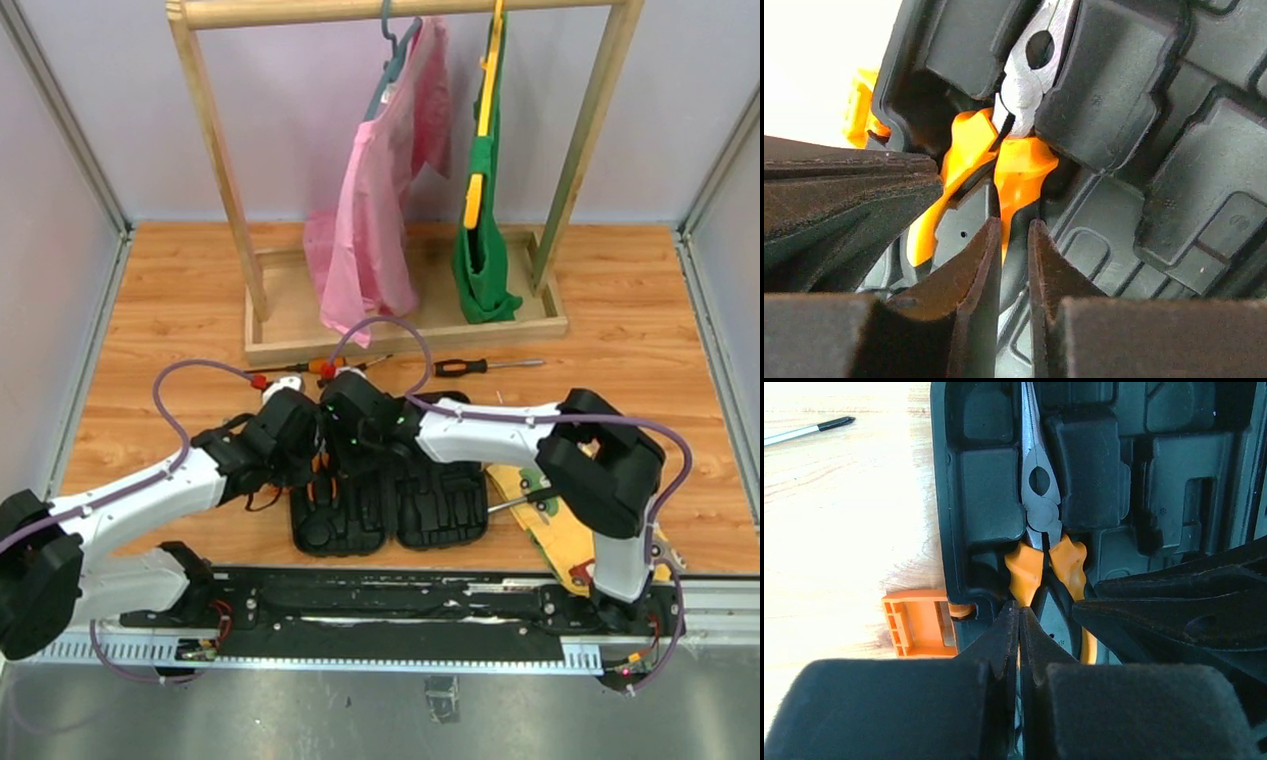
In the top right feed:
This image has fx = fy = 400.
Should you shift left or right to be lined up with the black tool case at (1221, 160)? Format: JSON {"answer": "right"}
